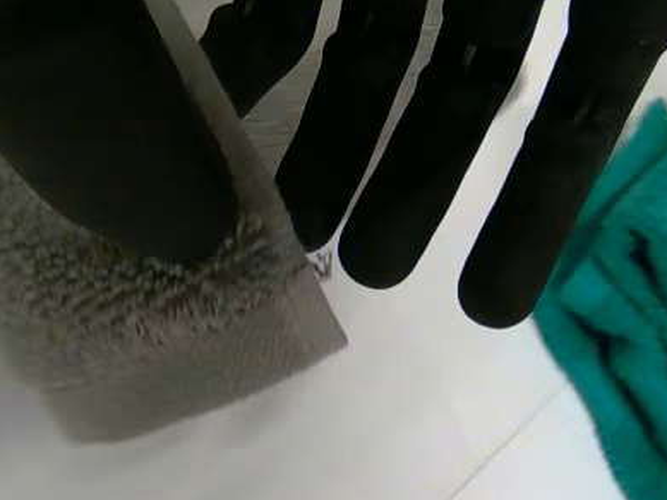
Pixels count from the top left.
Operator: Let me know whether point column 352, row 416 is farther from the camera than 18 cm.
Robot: yes
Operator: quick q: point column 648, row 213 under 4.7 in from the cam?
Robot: no
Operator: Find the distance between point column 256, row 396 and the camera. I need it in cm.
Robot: 23.5 cm
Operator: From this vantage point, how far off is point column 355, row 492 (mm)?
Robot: 248 mm
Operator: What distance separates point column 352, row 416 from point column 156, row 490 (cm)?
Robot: 8.2 cm
